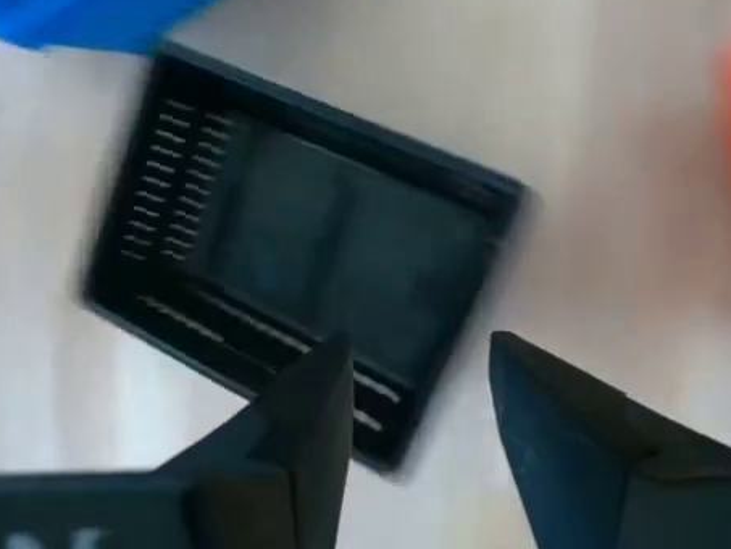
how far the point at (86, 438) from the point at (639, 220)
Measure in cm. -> 31.2 centimeters
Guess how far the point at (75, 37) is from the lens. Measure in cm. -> 22.7 centimeters
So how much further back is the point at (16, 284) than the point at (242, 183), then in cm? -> 4.9 centimeters
